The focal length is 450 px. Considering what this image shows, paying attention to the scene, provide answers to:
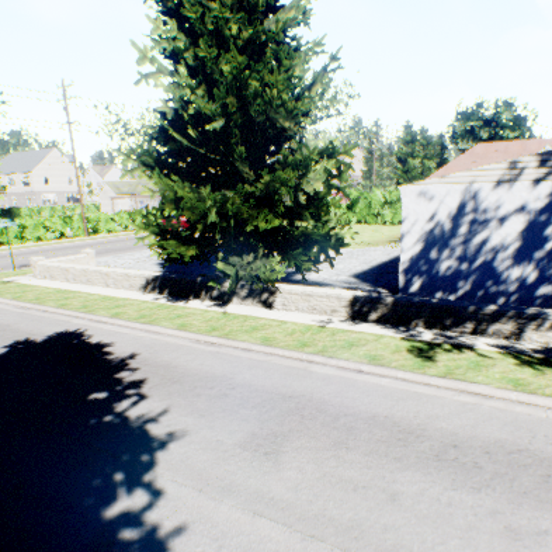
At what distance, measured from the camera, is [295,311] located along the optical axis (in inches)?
509

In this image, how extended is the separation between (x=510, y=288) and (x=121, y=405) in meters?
11.0

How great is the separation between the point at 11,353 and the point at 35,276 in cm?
1034

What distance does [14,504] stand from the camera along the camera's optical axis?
205 inches

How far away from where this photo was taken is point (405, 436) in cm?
633

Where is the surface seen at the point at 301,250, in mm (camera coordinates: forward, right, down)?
(13753, 795, -693)

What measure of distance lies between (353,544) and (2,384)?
7692 mm

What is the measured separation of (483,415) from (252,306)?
806 centimetres

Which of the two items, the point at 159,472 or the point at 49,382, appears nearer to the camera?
the point at 159,472

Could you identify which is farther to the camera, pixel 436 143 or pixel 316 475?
pixel 436 143

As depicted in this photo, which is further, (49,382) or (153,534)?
(49,382)

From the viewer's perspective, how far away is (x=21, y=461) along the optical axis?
20.1 ft

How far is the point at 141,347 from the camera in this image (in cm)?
1073

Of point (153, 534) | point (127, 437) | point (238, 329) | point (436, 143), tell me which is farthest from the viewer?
point (436, 143)

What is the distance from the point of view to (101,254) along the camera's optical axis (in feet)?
91.1

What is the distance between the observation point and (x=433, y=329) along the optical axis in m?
10.8

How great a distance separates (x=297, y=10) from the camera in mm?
13059

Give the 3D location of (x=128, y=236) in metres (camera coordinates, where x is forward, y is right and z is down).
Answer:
(39.12, -12.45, -3.11)

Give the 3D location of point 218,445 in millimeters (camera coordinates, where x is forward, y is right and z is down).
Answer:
(6293, -821, 2475)

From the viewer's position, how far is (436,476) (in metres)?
5.36

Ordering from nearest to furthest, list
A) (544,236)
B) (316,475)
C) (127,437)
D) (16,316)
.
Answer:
(316,475) → (127,437) → (544,236) → (16,316)

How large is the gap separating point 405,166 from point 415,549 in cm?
5629

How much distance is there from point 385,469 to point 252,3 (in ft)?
41.0
